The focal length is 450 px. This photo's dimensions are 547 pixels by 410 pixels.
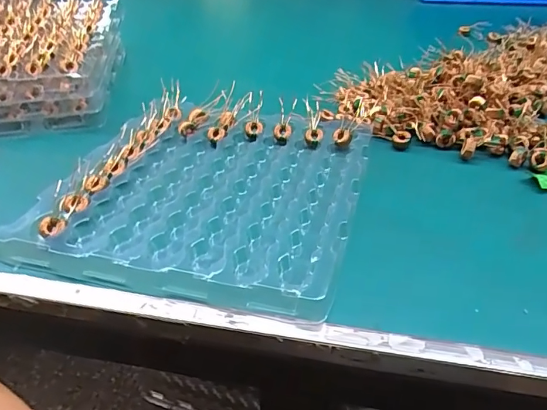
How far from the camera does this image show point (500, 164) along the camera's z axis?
49.4cm

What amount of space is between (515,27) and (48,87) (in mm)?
716

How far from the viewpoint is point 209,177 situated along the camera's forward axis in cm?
46.3

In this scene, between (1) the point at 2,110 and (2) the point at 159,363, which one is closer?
(2) the point at 159,363

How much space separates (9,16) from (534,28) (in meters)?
0.815

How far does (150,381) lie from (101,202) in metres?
0.702

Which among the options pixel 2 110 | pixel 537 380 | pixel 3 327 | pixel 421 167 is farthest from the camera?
pixel 2 110

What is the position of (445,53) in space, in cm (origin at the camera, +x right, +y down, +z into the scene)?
(25.0, -22.1, 63.7)

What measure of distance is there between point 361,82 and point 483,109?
17.5cm

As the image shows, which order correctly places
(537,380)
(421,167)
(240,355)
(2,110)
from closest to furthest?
1. (537,380)
2. (240,355)
3. (421,167)
4. (2,110)

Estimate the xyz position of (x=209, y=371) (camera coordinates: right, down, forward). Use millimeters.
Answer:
(-50, 130, 356)

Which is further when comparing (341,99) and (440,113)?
(341,99)

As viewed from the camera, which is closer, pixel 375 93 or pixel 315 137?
pixel 315 137

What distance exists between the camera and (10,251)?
0.395 metres

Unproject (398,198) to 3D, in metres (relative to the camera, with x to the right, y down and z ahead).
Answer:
(0.130, -0.006, 0.458)

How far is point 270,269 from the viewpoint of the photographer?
37.1 cm

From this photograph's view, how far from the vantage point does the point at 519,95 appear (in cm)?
55.9

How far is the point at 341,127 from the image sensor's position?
52.1 cm

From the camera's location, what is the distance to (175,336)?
0.340 meters

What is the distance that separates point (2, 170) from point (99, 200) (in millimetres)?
161

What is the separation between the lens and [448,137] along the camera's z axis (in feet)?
1.666

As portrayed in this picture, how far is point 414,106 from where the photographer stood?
21.14 inches

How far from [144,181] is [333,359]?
275mm
